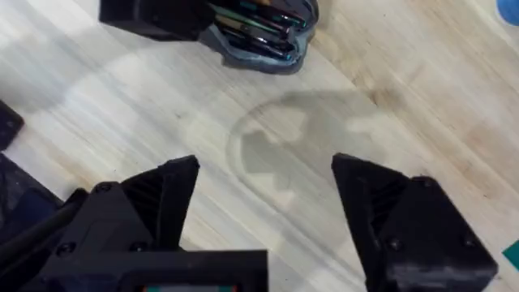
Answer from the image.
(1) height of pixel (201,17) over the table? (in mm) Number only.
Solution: 195
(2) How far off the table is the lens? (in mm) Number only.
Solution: 451
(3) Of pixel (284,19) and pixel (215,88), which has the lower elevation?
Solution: pixel (215,88)
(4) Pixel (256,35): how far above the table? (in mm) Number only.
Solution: 38
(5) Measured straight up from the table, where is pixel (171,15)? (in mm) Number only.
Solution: 227
